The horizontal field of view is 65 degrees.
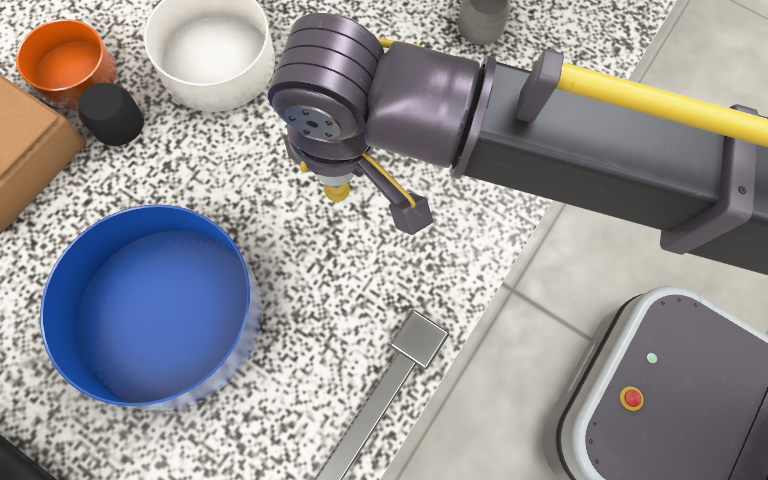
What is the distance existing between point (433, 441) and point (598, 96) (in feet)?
3.98

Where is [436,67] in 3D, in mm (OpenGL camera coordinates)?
(33, 108, -373)

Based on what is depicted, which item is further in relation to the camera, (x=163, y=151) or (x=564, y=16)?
(x=564, y=16)

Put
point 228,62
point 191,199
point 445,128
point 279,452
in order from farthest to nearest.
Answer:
1. point 228,62
2. point 191,199
3. point 279,452
4. point 445,128

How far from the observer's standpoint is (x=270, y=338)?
585 mm

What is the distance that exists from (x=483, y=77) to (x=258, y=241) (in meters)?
0.33

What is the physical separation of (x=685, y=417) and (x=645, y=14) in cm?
84.7

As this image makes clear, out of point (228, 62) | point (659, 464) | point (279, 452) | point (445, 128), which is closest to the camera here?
point (445, 128)

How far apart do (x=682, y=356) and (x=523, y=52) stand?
850 mm

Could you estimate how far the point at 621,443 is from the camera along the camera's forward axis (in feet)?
3.90

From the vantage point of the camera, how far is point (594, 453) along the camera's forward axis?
1.18m

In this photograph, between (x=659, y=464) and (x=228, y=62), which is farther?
(x=659, y=464)

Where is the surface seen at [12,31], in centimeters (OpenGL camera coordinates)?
(-42.8, 24.0, -68.9)

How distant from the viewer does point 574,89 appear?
13.27 inches

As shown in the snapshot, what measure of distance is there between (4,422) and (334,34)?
1.544 feet

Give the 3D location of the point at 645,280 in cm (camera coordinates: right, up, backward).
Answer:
(68.4, -10.6, -156.4)

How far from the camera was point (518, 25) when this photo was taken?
0.72m

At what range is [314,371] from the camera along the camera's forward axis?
0.58m

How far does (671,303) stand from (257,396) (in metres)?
1.03

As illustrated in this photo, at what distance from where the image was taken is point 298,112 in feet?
1.26

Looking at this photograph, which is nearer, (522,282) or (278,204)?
(278,204)

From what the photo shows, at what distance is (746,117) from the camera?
1.095 feet

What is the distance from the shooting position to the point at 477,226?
0.63 m
